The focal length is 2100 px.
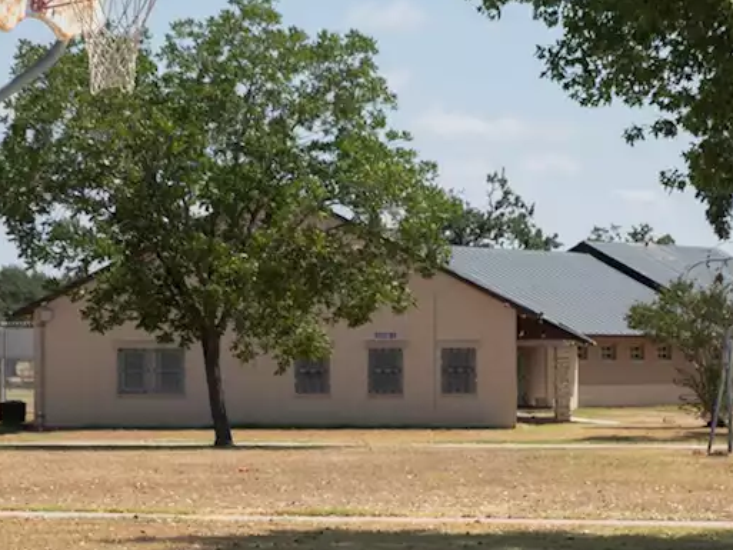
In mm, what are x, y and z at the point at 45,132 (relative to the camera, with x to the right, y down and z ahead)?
(-7068, -3142, 46712)

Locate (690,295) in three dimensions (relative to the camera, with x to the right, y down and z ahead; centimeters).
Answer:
(750, 46, 4826)

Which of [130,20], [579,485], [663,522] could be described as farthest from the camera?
[579,485]

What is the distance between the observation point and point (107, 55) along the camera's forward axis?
1452 centimetres

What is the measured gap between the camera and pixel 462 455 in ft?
142

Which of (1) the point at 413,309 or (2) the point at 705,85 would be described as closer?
(2) the point at 705,85

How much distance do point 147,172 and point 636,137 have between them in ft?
82.9

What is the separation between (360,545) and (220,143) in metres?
25.9

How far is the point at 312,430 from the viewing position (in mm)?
57402

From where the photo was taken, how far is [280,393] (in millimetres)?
60157

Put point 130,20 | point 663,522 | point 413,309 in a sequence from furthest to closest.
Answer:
point 413,309, point 663,522, point 130,20

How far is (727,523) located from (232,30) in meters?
24.2

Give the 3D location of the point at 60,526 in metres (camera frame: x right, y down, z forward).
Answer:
(-3.54, 2.92, 24.47)

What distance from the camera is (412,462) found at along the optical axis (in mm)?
40406

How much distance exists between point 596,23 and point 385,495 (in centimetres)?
1114

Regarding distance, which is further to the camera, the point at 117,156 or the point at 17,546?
the point at 117,156

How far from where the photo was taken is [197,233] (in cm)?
4632

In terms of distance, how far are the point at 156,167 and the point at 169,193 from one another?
777 mm

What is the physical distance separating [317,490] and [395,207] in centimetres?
1602

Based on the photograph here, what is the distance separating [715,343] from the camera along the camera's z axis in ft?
158

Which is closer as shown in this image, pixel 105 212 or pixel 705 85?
pixel 705 85

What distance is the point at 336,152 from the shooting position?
4703 cm

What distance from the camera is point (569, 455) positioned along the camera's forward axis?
4213 centimetres
